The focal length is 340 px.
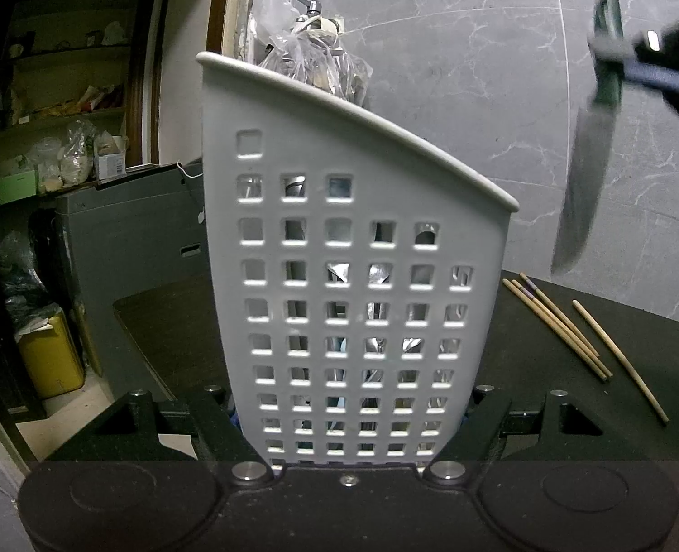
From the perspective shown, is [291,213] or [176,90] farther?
[176,90]

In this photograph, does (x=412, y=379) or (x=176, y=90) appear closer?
(x=412, y=379)

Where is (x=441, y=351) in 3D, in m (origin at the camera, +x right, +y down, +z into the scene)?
(0.027, 0.020, 0.087)

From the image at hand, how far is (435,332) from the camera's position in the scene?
0.273ft

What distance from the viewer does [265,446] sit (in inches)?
3.84

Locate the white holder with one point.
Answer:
(346,269)

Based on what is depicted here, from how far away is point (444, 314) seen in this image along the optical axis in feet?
0.268

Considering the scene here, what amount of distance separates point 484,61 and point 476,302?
531mm

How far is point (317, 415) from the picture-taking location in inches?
3.66

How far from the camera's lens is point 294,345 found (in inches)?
3.51

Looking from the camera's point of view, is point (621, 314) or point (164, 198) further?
point (164, 198)

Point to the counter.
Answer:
[549, 386]

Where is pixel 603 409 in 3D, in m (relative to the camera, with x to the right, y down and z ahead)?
(0.196, 0.097, 0.183)

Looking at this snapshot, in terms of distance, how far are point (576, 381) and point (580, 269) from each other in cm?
27.2

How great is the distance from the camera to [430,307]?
8.1 centimetres

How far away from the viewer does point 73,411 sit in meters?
1.028

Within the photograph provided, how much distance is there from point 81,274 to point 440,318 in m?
1.058

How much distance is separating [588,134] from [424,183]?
0.475 m

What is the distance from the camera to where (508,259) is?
19.42 inches
